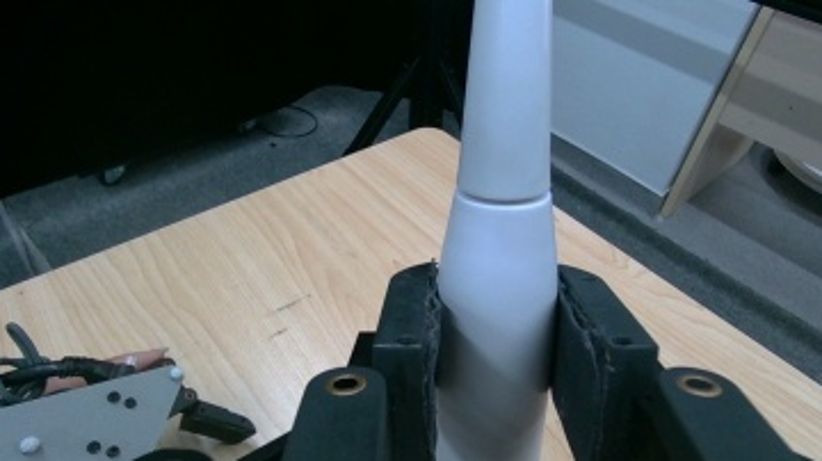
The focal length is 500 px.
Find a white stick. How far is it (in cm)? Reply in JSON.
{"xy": [498, 261], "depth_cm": 8.7}
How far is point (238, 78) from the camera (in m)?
1.460
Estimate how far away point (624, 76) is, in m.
1.358
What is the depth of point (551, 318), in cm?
9.5
